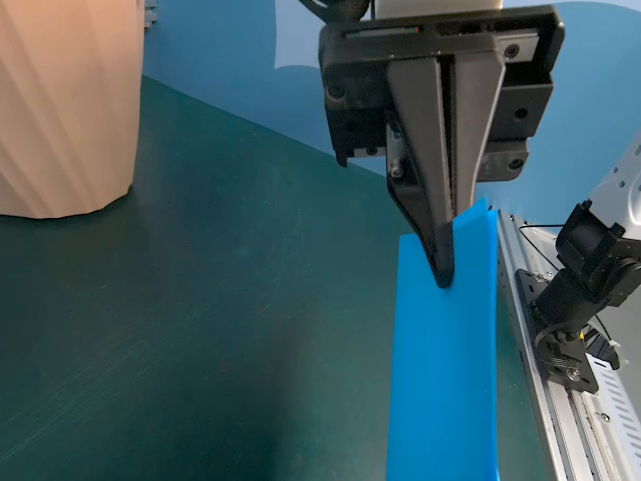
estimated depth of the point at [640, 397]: 0.339 m.
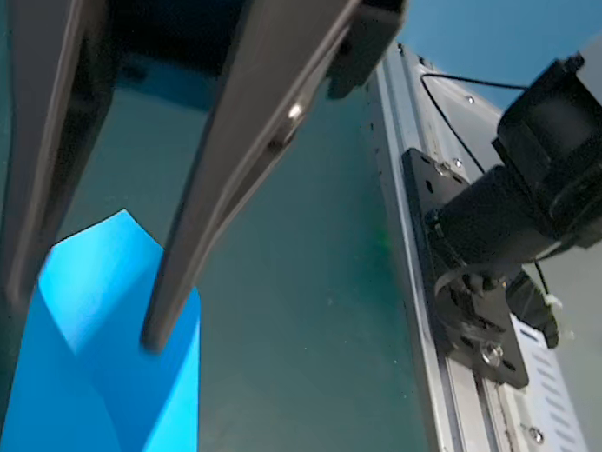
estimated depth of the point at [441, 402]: 0.379 m.
